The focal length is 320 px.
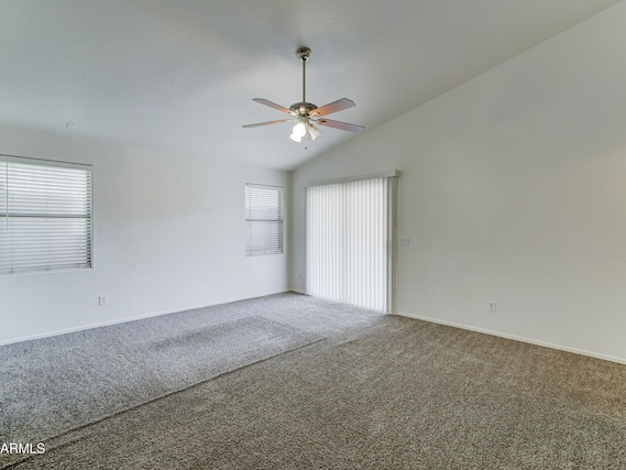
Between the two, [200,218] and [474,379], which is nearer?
[474,379]

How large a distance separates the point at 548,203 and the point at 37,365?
562cm

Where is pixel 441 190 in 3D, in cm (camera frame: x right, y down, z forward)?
(179, -61, 448)

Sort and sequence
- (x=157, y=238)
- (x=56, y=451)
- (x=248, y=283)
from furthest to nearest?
(x=248, y=283) > (x=157, y=238) > (x=56, y=451)

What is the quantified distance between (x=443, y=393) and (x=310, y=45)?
331cm

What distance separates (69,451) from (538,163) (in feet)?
16.0

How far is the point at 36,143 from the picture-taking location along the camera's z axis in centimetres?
399

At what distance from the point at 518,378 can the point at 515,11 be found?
340 cm

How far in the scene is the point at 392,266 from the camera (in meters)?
4.97

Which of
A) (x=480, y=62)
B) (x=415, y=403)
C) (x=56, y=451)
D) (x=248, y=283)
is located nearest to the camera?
(x=56, y=451)

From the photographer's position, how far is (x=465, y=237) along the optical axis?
426cm

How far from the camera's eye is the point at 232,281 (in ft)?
19.4

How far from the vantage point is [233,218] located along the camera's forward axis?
19.4 feet

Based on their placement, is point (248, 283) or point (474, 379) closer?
point (474, 379)

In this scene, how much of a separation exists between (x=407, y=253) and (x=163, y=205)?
3.80 meters

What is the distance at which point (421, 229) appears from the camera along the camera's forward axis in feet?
15.4

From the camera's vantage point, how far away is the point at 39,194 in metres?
4.07

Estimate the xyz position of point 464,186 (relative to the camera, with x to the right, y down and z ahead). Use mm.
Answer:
(2016, -643, 4262)

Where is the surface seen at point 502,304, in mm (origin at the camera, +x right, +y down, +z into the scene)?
(2348, 860, 3976)

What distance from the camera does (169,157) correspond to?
16.6 feet

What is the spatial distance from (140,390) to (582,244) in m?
4.54

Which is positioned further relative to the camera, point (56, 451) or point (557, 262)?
point (557, 262)

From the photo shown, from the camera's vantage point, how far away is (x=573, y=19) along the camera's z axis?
3266 millimetres
